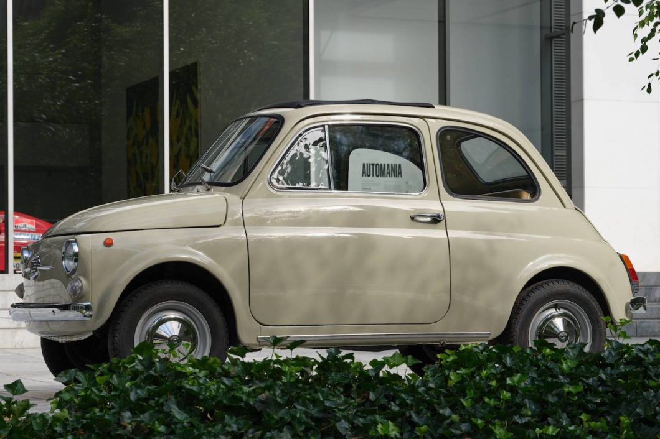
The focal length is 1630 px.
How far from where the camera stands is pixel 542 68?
2462 centimetres

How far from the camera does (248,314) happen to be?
989 cm

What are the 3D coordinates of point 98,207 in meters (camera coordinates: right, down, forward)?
(-1.45, -0.08, 10.17)

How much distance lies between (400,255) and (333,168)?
2.37ft

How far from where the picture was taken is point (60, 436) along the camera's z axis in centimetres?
646

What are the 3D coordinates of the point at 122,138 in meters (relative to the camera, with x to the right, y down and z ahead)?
(-2.74, -1.06, 21.48)

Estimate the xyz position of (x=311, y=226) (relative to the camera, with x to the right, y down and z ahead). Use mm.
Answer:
(-115, 41, 10207)

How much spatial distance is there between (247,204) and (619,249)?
46.5 ft

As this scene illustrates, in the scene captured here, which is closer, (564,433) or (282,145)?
(564,433)

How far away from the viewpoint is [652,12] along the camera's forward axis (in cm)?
1191

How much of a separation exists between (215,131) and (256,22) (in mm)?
1679

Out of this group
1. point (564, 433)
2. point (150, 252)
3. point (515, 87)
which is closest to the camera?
point (564, 433)

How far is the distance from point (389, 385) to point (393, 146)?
3.97m

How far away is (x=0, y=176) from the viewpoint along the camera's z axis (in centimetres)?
2049

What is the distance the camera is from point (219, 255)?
9.78 metres

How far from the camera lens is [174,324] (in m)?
9.63

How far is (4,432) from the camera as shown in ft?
21.0

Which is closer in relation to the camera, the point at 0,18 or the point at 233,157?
the point at 233,157

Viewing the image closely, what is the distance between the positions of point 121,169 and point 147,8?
2199mm

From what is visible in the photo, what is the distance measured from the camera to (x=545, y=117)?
2456 cm

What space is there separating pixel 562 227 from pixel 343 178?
1704 millimetres

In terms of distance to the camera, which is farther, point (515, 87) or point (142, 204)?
point (515, 87)

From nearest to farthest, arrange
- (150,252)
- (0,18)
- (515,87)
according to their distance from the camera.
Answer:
(150,252) → (0,18) → (515,87)
